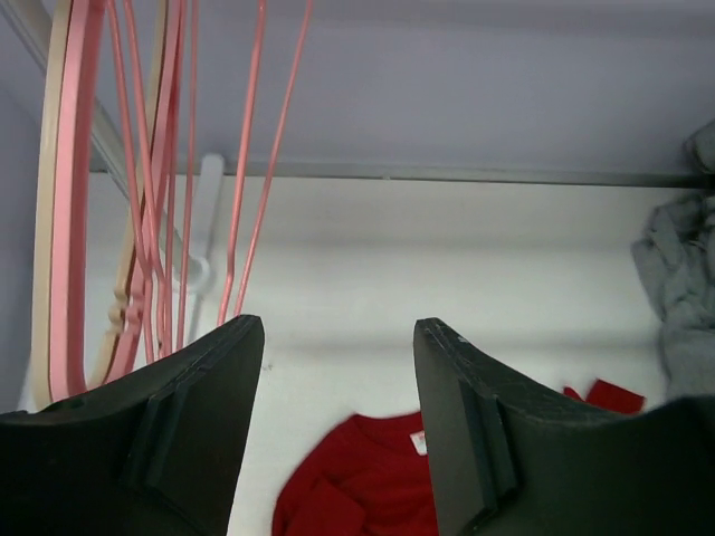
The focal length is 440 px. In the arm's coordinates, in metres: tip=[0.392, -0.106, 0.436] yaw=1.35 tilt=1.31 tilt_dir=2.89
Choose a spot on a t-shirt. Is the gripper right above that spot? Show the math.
T-shirt: pixel (363, 485)
Going straight down, the gripper lands at: (313, 430)
Offset right in the picture ≈ 0.061 m
Offset up in the picture ≈ -0.060 m
Picture right, in the arm's axes = (cos(yaw), sin(yaw)) = (cos(1.35), sin(1.35)) = (0.219, 0.976)
Picture up, in the arm's axes = (-sin(yaw), cos(yaw)) = (-0.976, 0.219)
Move = offset right × picture right + offset up × picture up = 0.061 × (0.219, 0.976) + (-0.060) × (-0.976, 0.219) = (0.072, 0.046) m
Target = tip + move = (0.392, -0.106) + (0.072, 0.046) = (0.464, -0.060) m
Distance to move = √(0.072² + 0.046²) = 0.085 m
Lined up (within 0.02 m)? 0.085 ≥ 0.02, so no
